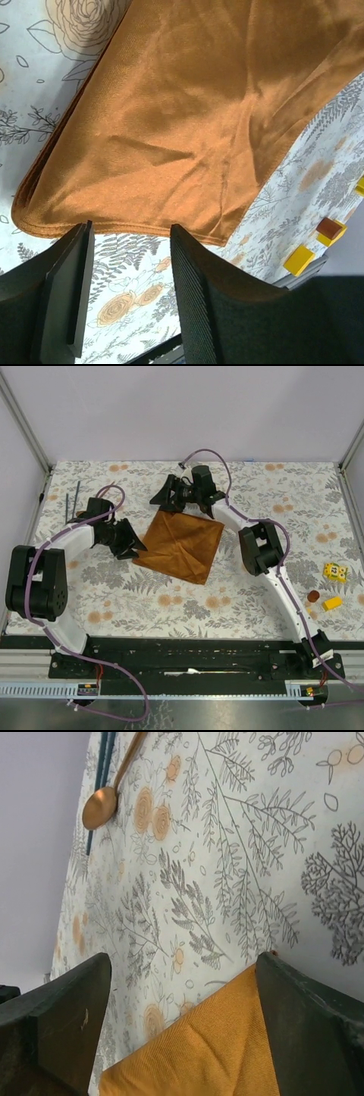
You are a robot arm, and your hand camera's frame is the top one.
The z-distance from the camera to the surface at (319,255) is 781 mm.
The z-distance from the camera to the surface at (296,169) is 386 mm.
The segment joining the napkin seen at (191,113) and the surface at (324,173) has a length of 330 mm.
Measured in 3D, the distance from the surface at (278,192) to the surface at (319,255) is 469 mm.
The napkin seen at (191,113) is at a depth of 196 mm.
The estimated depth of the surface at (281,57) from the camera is 231 mm.
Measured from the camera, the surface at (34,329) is 59 mm away.
